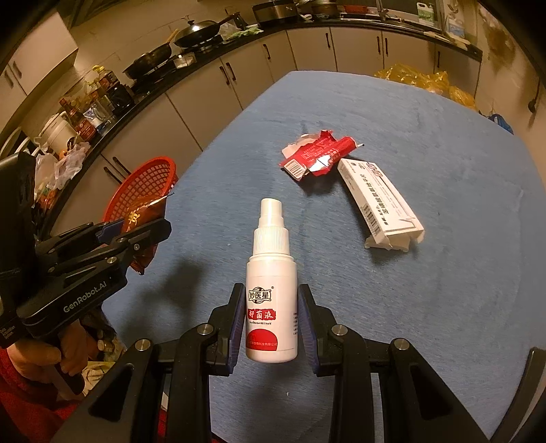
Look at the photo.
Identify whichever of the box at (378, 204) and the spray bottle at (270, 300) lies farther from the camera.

The box sits farther back.

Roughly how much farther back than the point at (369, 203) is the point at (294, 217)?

About 2.3 inches further away.

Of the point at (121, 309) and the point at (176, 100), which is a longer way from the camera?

The point at (176, 100) lies farther out.

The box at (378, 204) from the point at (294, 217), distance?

approx 3.6 inches

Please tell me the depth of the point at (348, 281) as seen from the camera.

The depth is 7.1 inches.

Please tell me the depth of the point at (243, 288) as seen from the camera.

Approximately 4.3 inches.

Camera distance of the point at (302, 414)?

Looks like 5.2 inches.

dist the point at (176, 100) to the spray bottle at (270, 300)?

Just about 39.1 inches.

